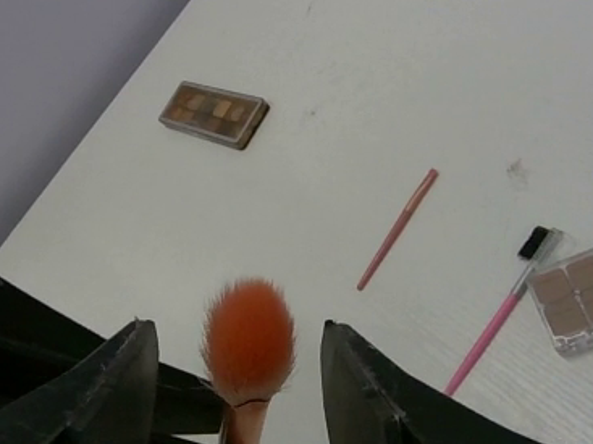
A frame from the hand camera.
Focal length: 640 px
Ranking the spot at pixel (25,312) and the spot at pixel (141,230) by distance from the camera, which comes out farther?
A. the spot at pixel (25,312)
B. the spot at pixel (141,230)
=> B. the spot at pixel (141,230)
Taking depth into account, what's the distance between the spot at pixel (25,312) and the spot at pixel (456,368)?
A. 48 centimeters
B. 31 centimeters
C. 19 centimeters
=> B. 31 centimeters
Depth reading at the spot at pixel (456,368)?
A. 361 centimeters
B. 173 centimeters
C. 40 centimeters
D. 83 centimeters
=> C. 40 centimeters
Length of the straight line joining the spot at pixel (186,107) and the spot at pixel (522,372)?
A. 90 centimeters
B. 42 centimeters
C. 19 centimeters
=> B. 42 centimeters
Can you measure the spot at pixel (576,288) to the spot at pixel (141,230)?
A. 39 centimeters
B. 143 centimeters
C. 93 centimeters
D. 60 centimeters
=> A. 39 centimeters
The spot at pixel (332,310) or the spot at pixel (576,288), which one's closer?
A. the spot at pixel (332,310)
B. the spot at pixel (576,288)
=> B. the spot at pixel (576,288)
